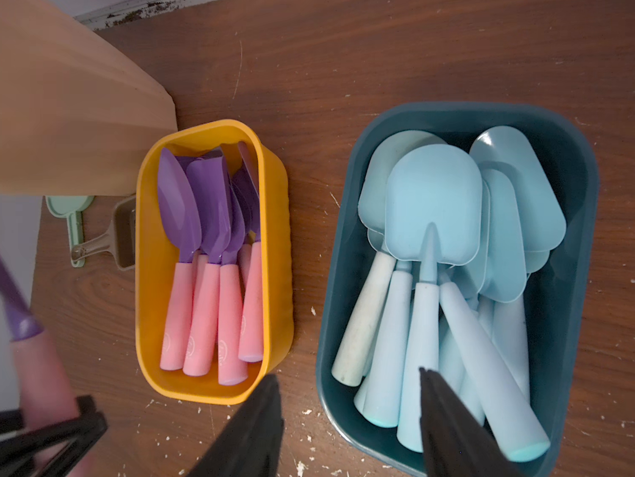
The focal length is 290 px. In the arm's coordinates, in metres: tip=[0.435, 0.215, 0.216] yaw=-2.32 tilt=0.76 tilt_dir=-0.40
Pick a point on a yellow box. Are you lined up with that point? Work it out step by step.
Yellow box: at (196, 140)
Where the gripper would land if it went straight down: (393, 339)
Offset right in the image ≈ -0.204 m
Offset up in the image ≈ 0.184 m
Image right, in the arm's axes = (cos(yaw), sin(yaw)) = (cos(-2.32), sin(-2.32)) = (-0.681, -0.732)
Image up, in the arm's axes = (-sin(yaw), cos(yaw)) = (0.732, -0.681)
Move = offset right × image right + offset up × image up = -0.204 × (-0.681, -0.732) + 0.184 × (0.732, -0.681) = (0.274, 0.024) m
Goal = tip + move = (0.435, 0.215) + (0.274, 0.024) = (0.709, 0.239) m
Distance to move = √(0.274² + 0.024²) = 0.275 m
Lined up (within 0.02 m)? 0.275 ≥ 0.02, so no
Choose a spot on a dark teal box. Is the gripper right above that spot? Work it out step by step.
Dark teal box: at (545, 306)
Where the gripper would land if it went straight down: (393, 339)
Offset right in the image ≈ 0.108 m
Offset up in the image ≈ 0.025 m
Image right, in the arm's axes = (cos(yaw), sin(yaw)) = (cos(-2.32), sin(-2.32)) = (-0.681, -0.732)
Image up, in the arm's axes = (-sin(yaw), cos(yaw)) = (0.732, -0.681)
Move = offset right × image right + offset up × image up = 0.108 × (-0.681, -0.732) + 0.025 × (0.732, -0.681) = (-0.055, -0.096) m
Goal = tip + move = (0.435, 0.215) + (-0.055, -0.096) = (0.380, 0.119) m
Distance to move = √((-0.055)² + (-0.096)²) = 0.111 m
Lined up (within 0.02 m)? 0.111 ≥ 0.02, so no
